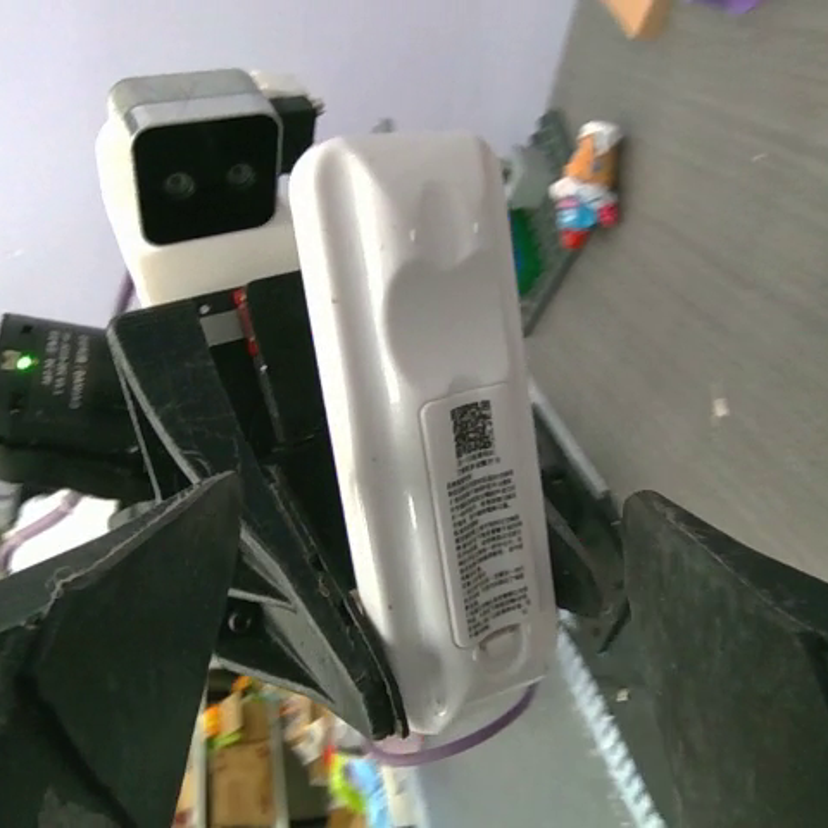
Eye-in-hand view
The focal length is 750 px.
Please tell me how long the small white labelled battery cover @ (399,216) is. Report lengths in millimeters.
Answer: 123 millimeters
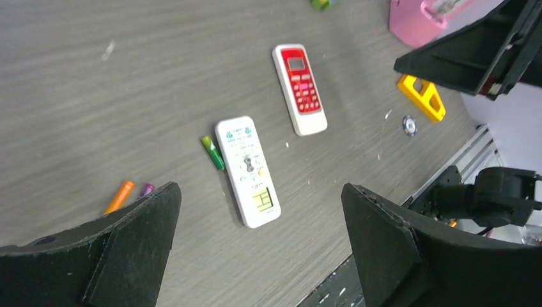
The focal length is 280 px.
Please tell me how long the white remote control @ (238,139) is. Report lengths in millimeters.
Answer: 131 millimeters
